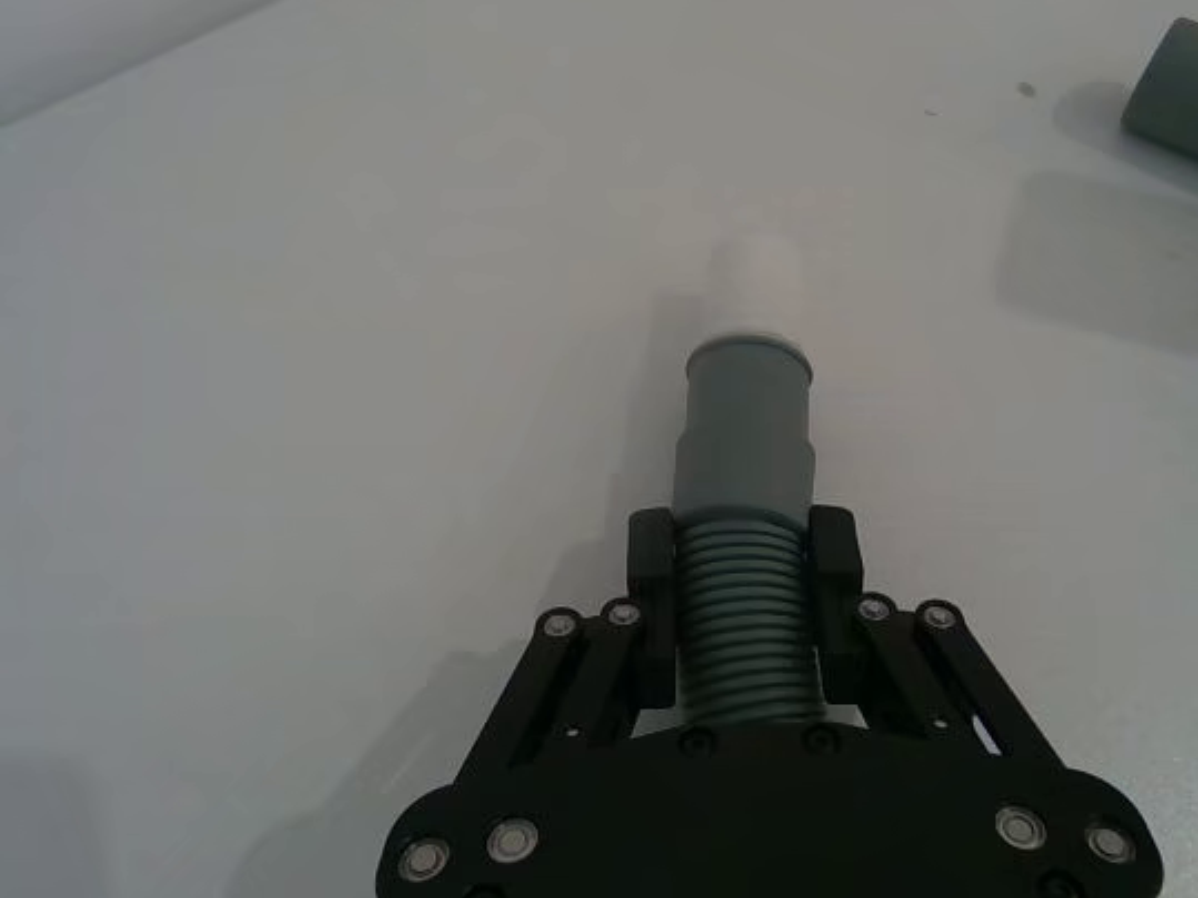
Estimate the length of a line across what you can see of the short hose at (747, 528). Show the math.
Actual span: about 2.1 cm
Edge pixels: (677, 531), (803, 527)
Span in pixels = sqrt((803 - 677)^2 + (531 - 527)^2) = 126 px
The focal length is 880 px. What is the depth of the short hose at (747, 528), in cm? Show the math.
Depth = focal length * actual span / span in pixels = 880 * 2.1 / 126 = 14.7 cm
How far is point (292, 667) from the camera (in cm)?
13.6
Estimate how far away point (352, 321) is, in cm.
16.6
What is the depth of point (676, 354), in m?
0.174
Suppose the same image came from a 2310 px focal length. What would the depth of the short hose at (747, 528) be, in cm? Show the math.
Depth = focal length * actual span / span in pixels = 2310 * 2.1 / 126 = 38.5 cm
